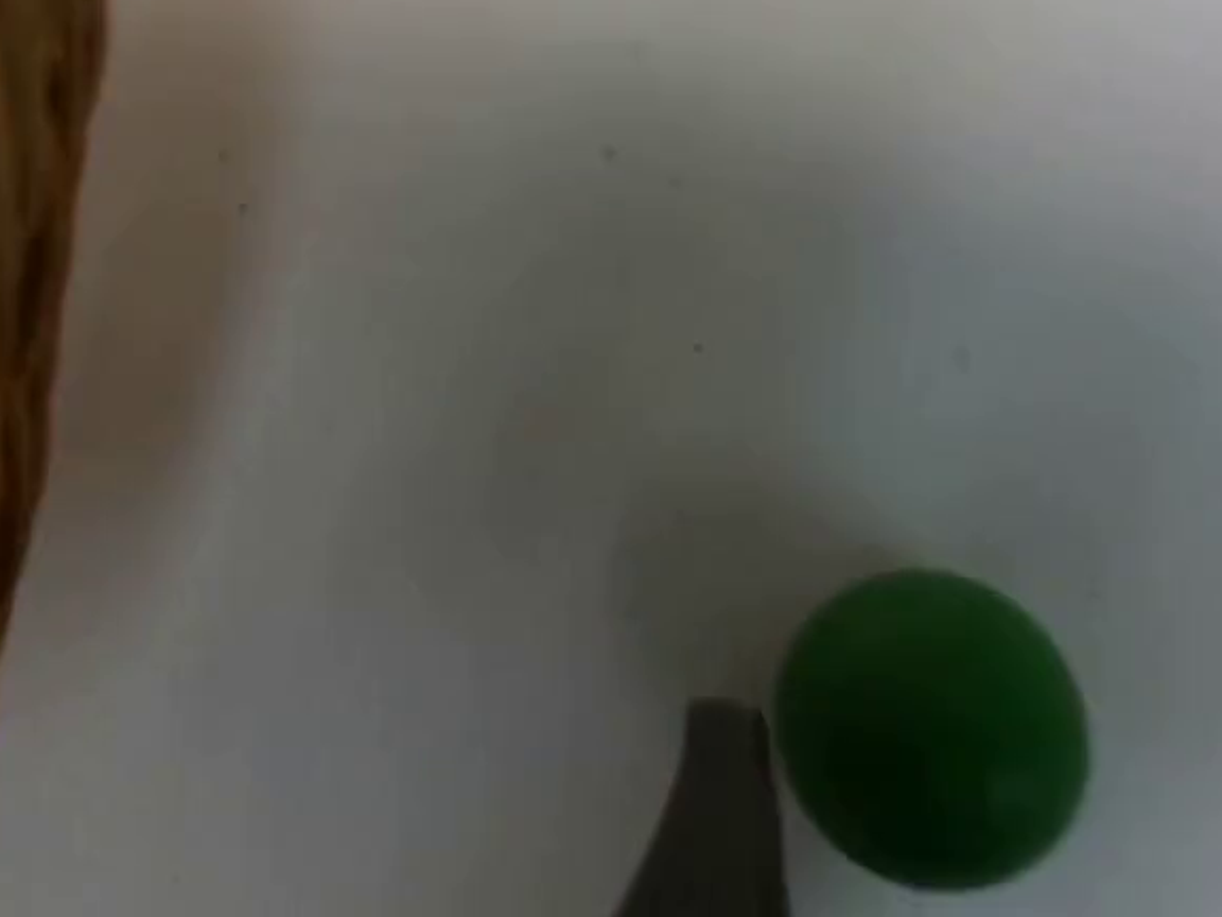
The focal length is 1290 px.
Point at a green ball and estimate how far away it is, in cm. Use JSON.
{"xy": [930, 724], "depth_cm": 17.2}
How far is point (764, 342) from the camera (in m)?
0.21
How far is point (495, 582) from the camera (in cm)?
21.5
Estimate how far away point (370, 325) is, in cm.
21.6
